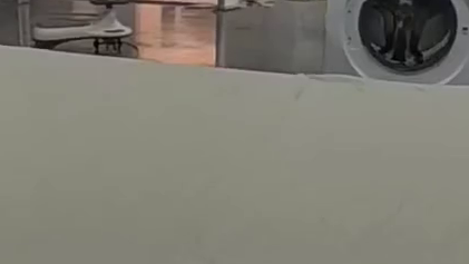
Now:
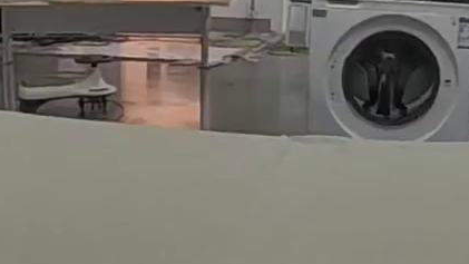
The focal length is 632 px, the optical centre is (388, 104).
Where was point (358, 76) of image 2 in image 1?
[374, 21]
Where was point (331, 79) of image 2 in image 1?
[348, 24]
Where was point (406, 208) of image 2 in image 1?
[422, 148]
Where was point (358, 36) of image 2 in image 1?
out of view
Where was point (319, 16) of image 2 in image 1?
out of view
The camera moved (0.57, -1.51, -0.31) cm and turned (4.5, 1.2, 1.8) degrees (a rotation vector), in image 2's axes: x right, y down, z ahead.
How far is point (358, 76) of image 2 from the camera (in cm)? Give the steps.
Match in image 1: (374, 21)
Lens distortion: small
With the camera's turn undone = (374, 21) rotated by (-4.5, -1.2, -1.8) degrees = (359, 72)
Shift in y = 72 − 76 = -4 px, too small to triangulate
Depth by eye ≈ 225.0 cm
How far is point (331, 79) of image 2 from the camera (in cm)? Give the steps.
Match in image 1: (348, 24)
Lens distortion: small
With the camera's turn undone = (348, 24) rotated by (-4.5, -1.2, -1.8) degrees = (333, 75)
Shift in y = 75 − 79 = -4 px, too small to triangulate
Depth by eye ≈ 217.8 cm
